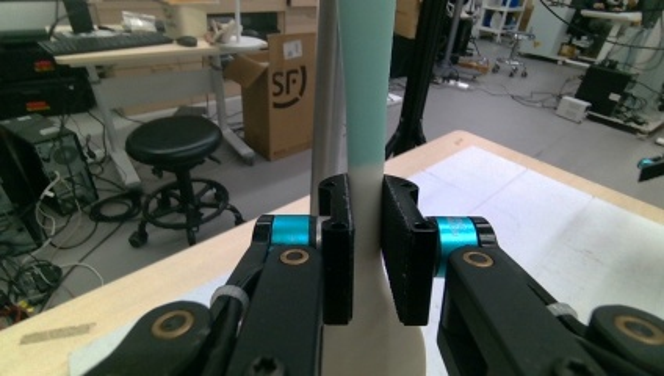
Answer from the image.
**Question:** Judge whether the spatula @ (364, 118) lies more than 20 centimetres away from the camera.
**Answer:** no

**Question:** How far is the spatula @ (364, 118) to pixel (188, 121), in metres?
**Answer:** approximately 1.320 metres

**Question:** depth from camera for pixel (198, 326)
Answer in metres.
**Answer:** approximately 0.054 metres

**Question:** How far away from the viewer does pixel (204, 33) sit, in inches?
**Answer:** approximately 59.5 inches

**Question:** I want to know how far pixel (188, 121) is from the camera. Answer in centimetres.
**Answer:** approximately 126.7 centimetres

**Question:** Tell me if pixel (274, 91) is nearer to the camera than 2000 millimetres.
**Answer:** yes

